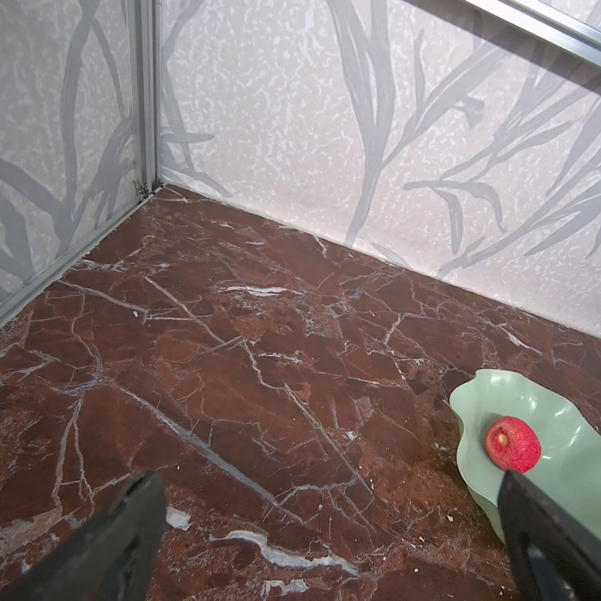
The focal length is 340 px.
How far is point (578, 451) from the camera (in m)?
0.41
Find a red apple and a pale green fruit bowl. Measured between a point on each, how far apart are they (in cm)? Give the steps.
Red apple: pixel (514, 447), depth ≈ 37.4 cm
Pale green fruit bowl: pixel (580, 472), depth ≈ 39.7 cm
Offset in the image plane ≈ 9.9 cm
Depth offset = 39.7 - 37.4 = 2.3 cm
Total distance = sqrt(offset in the image plane^2 + depth offset^2) = sqrt(9.9^2 + 2.3^2) = 10.2 cm
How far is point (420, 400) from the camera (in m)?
0.44
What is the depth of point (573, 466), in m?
0.40
